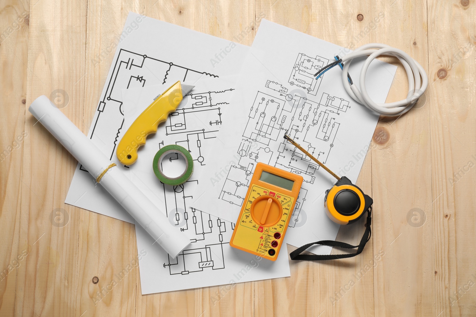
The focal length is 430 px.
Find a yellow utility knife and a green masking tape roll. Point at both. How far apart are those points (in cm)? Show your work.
Yellow utility knife: at (150, 121), depth: about 62.2 cm
Green masking tape roll: at (166, 152), depth: about 61.8 cm
Offset across the image: about 5.2 cm
Depth offset = 62.2 - 61.8 = 0.4 cm
Total distance = sqrt(offset across the image^2 + depth offset^2) = sqrt(5.2^2 + 0.4^2) = 5.2 cm
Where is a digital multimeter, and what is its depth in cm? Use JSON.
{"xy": [266, 211], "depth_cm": 59.6}
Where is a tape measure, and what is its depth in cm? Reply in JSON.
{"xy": [338, 212], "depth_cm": 59.3}
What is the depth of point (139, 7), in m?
0.641
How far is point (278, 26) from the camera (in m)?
0.637
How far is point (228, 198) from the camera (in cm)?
63.0
